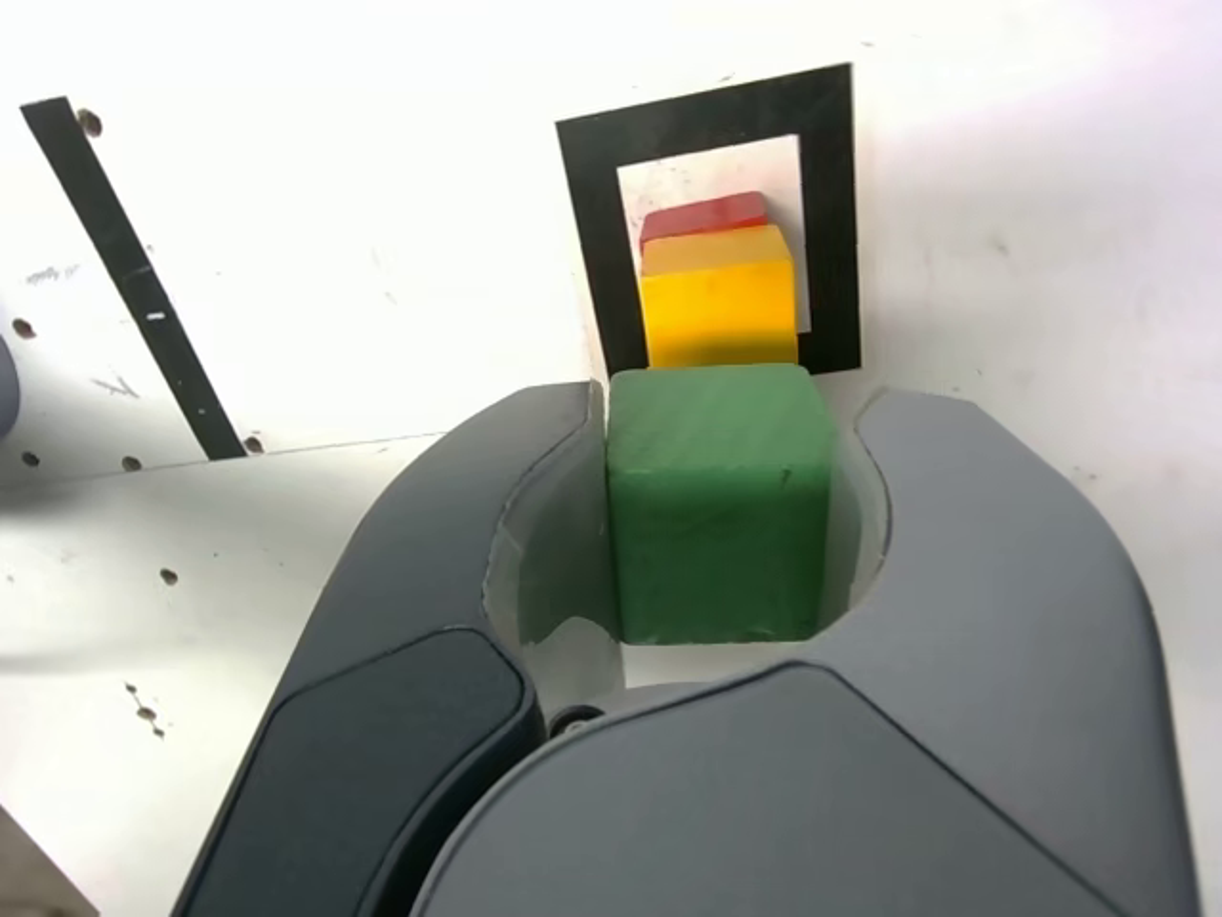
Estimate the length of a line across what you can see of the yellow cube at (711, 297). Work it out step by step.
Real size ~ 3.9 cm
Opposite edges: (641, 301), (792, 293)
Size in pixels = sqrt((792 - 641)**2 + (301 - 293)**2) = 151 px
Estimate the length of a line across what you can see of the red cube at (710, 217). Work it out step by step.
Real size ~ 4.2 cm
Opposite edges: (641, 234), (767, 203)
Size in pixels = sqrt((767 - 641)**2 + (234 - 203)**2) = 130 px
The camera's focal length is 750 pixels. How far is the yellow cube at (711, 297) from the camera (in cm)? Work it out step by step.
Distance = focal length * real size / size in pixels = 750 * 3.9 / 151 = 19.4 cm
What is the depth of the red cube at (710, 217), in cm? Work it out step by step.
Distance = focal length * real size / size in pixels = 750 * 4.2 / 130 = 24.2 cm
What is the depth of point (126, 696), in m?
0.43
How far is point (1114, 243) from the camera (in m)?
0.25
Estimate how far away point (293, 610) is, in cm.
38.1
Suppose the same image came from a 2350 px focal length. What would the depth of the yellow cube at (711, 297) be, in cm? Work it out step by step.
Distance = focal length * real size / size in pixels = 2350 * 3.9 / 151 = 60.7 cm
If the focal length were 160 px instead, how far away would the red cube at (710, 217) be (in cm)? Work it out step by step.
Distance = focal length * real size / size in pixels = 160 * 4.2 / 130 = 5.2 cm
